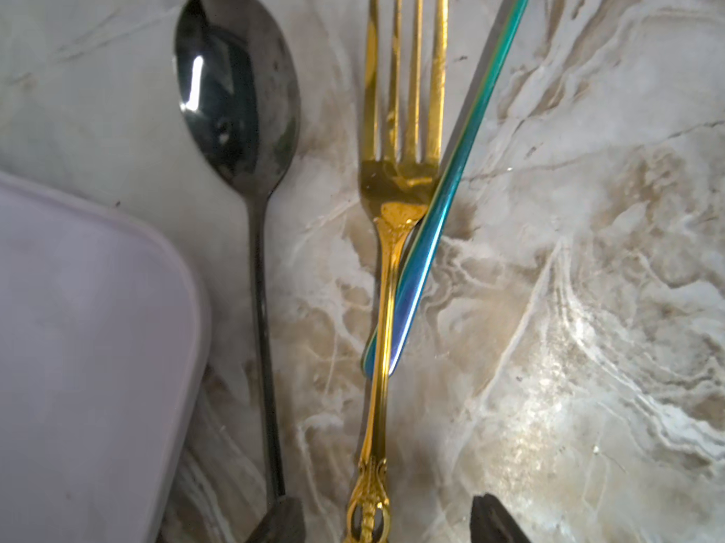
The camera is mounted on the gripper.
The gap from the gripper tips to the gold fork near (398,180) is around 92 mm.
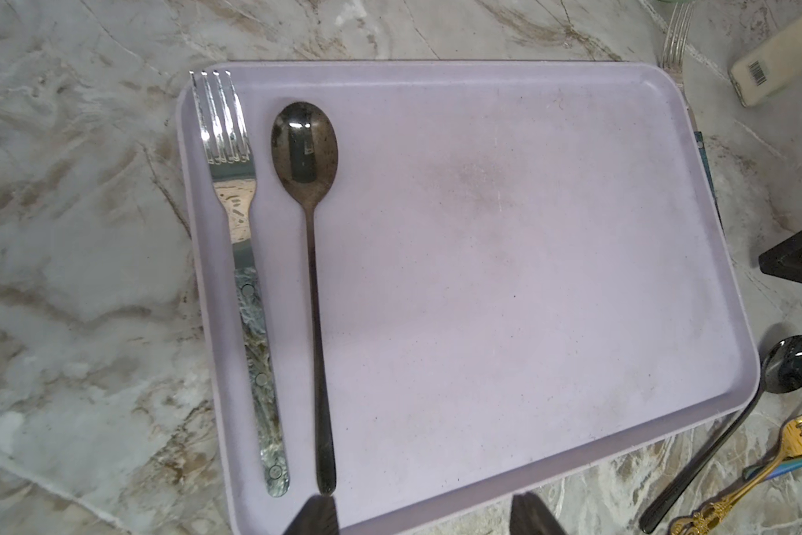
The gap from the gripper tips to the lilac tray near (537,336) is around 183 mm.
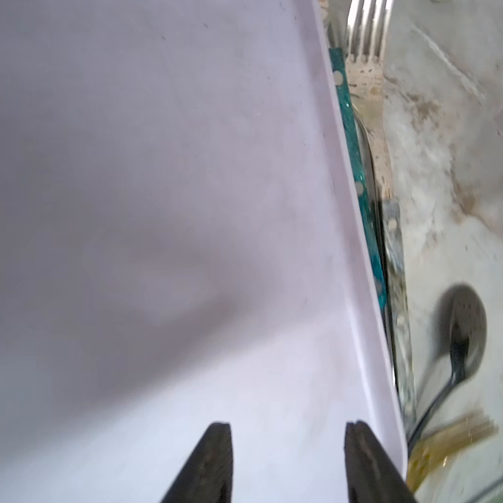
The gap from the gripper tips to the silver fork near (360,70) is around 150 mm.
